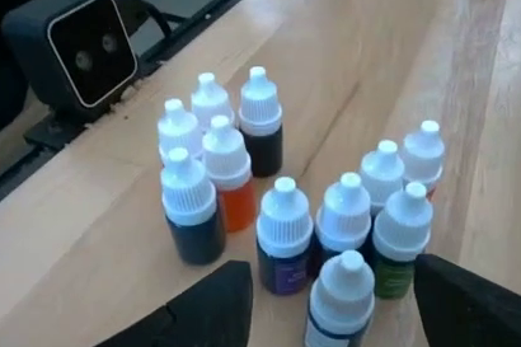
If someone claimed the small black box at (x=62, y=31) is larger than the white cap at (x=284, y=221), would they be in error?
No.
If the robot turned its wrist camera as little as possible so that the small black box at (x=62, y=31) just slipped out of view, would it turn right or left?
Right.
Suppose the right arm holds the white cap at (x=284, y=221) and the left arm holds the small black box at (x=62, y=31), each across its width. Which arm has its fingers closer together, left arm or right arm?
Right arm.
